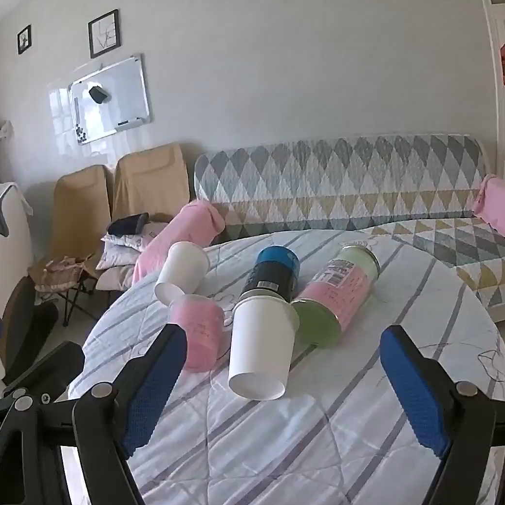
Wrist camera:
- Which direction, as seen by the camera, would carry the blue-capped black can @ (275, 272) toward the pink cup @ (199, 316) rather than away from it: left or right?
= left
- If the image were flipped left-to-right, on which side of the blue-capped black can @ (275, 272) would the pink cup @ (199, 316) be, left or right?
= right
